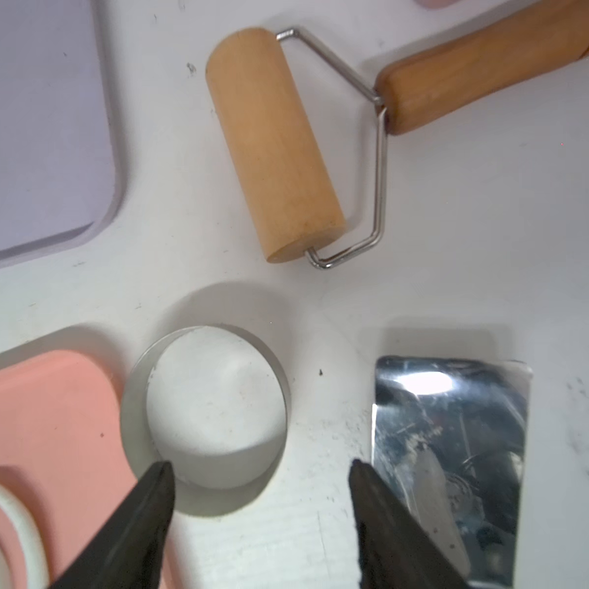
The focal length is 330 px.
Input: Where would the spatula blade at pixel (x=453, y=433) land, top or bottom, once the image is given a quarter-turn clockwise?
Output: bottom
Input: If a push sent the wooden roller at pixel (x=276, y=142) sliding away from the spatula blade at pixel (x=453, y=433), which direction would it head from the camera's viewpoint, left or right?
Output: left
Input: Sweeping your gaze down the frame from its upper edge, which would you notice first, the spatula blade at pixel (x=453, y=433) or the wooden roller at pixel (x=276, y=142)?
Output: the wooden roller
